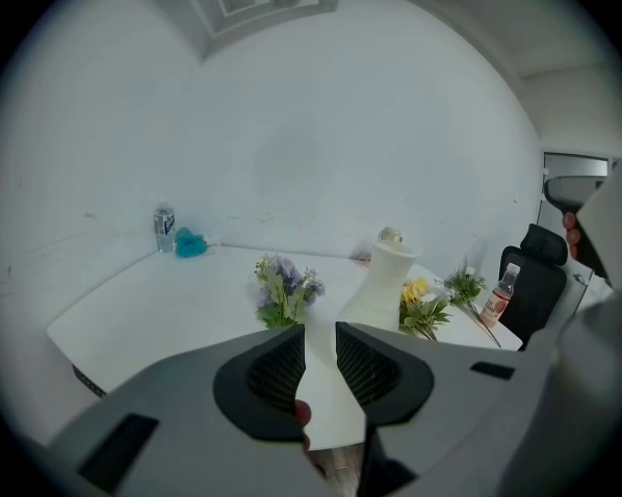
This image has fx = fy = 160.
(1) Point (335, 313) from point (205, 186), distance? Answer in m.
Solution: 0.653m.
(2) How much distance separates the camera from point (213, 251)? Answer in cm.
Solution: 55.7cm.
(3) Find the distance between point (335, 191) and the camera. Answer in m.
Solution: 0.597m.
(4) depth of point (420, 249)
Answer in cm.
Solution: 72.5cm.
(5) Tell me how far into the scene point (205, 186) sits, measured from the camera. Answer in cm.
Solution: 54.0cm.
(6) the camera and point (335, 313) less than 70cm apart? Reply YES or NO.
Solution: YES.
